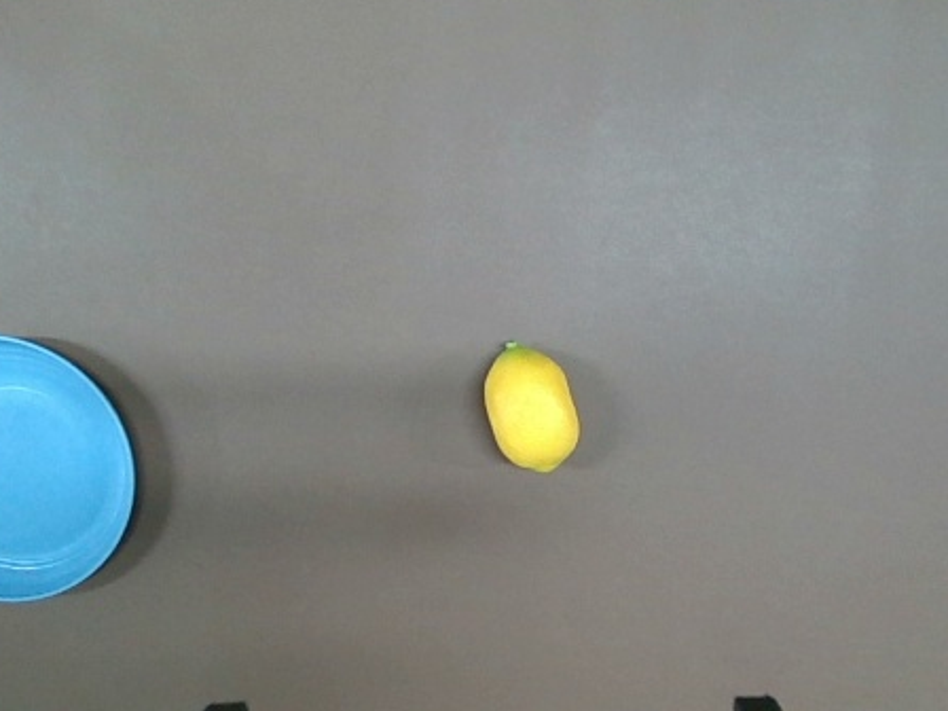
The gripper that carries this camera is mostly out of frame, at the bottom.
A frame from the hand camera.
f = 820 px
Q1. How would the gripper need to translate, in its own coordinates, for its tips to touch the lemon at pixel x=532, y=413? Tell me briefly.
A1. 0.3 cm right, 1.3 cm up and 39.0 cm forward.

